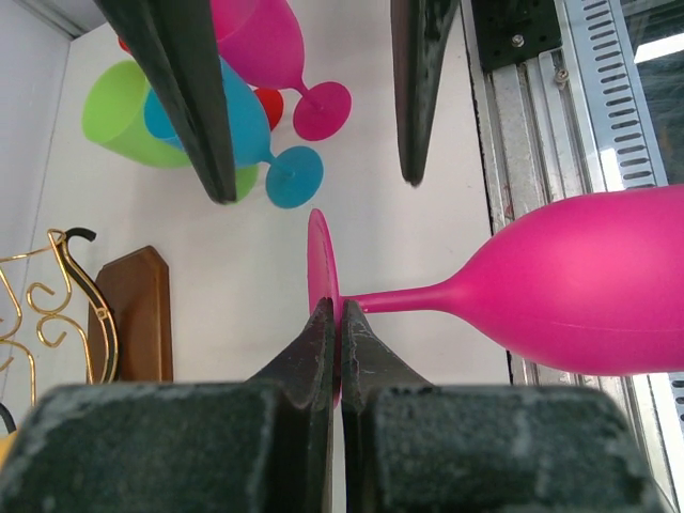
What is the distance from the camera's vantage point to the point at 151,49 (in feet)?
0.300

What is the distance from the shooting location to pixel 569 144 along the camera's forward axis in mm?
349

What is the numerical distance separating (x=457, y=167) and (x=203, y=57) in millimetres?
315

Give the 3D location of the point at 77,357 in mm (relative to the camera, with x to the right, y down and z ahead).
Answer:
(-362, 136, 555)

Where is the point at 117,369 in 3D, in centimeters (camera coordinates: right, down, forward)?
(-26.6, 13.1, 48.0)

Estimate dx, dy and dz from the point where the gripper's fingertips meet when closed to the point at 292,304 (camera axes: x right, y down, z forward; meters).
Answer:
(-0.052, 0.030, 0.280)

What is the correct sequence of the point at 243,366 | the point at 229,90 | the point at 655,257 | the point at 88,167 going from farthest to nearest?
1. the point at 88,167
2. the point at 243,366
3. the point at 229,90
4. the point at 655,257

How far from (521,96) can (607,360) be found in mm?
301

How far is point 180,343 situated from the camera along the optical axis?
0.483m

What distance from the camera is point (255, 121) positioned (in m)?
0.351

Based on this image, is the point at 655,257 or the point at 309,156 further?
the point at 309,156

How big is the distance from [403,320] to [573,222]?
23.5 cm

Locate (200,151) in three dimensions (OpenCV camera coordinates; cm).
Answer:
(-3.8, -2.8, 10.9)

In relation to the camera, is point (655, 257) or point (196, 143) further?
point (655, 257)

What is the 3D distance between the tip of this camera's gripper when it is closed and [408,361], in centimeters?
23.3

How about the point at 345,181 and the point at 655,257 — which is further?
the point at 345,181

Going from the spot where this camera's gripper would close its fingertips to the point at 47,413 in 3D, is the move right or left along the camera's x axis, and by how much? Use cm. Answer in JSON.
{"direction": "left", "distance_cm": 2.2}

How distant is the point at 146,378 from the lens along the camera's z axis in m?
0.472

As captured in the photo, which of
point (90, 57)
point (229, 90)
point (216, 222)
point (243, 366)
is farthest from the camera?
point (90, 57)

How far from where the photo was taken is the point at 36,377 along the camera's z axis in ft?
1.911

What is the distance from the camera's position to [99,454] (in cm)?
3.1

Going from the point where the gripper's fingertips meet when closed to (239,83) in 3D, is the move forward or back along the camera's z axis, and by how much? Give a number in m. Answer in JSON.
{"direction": "forward", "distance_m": 0.182}

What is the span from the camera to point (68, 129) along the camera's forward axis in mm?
713

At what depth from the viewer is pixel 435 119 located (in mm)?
410

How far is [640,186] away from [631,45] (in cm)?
12.7

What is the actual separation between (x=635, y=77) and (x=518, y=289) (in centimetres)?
30.3

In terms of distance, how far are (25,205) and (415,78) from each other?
0.818 m
